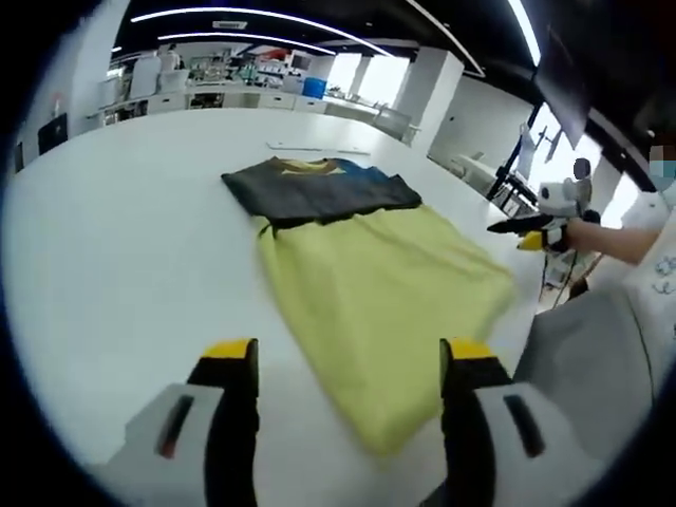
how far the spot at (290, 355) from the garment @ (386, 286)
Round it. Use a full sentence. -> In the real scene, the spot at (290, 355) and the garment @ (386, 286) are separated by 12 cm, point to point.
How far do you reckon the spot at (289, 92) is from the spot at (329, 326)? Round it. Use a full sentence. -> The estimated distance from the spot at (329, 326) to the spot at (289, 92) is 313 cm.
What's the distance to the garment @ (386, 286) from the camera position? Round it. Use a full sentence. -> The picture puts the garment @ (386, 286) at a depth of 22 cm.
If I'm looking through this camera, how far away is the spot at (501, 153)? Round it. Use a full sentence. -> The spot at (501, 153) is at a depth of 362 cm.
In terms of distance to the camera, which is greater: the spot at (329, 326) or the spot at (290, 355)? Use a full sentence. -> Out of the spot at (329, 326) and the spot at (290, 355), the one further from the camera is the spot at (329, 326).
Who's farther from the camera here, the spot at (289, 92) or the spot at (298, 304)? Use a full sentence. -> Comparing the spot at (298, 304) and the spot at (289, 92), the more distant object is the spot at (289, 92).
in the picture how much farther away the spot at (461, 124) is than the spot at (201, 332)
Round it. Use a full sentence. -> Behind the spot at (201, 332), at a greater camera distance, sits the spot at (461, 124), by 399 cm.
